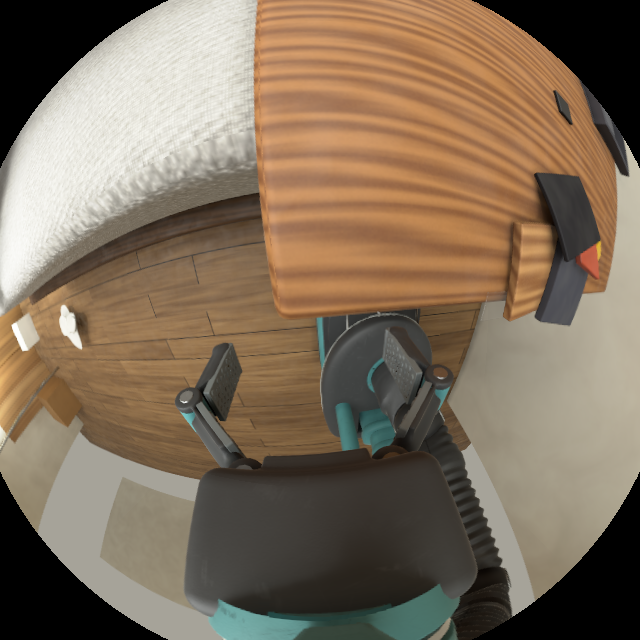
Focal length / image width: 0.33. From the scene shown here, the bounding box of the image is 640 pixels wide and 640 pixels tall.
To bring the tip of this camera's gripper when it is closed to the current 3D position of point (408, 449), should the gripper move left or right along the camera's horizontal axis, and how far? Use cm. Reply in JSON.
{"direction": "right", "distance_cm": 4.0}

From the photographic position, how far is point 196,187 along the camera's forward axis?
18.0 centimetres

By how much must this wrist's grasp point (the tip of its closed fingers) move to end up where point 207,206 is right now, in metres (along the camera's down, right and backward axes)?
(-0.274, -0.246, -0.250)

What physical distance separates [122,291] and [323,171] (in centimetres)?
122.8

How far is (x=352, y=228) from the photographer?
10.8 cm

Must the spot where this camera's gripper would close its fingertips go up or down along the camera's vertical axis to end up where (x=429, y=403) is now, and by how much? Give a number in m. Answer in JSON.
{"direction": "down", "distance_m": 0.017}

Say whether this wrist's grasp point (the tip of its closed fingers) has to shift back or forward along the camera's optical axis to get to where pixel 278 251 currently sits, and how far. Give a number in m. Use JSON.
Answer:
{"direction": "back", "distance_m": 0.023}

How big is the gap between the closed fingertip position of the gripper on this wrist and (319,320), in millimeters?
642

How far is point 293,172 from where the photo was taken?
0.09 metres

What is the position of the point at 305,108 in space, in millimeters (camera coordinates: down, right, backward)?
(-111, -8, -73)

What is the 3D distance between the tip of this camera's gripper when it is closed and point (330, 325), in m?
0.61

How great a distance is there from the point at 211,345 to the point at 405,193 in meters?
1.05

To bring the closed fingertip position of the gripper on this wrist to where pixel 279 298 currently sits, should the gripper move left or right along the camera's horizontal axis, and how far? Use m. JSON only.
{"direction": "left", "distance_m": 0.018}

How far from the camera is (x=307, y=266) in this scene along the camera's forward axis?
0.12 meters

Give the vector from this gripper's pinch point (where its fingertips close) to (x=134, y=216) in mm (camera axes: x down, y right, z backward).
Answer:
(-171, -264, -66)

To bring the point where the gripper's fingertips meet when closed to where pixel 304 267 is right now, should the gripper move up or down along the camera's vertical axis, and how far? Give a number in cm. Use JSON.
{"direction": "up", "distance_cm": 4.9}

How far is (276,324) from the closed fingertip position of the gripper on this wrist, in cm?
81.2

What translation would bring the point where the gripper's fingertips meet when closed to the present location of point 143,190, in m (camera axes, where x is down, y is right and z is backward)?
(-0.158, -0.182, -0.007)

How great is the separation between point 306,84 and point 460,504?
0.51 m

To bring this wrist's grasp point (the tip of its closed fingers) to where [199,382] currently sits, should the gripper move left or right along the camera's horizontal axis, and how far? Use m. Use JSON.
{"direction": "left", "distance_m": 0.056}
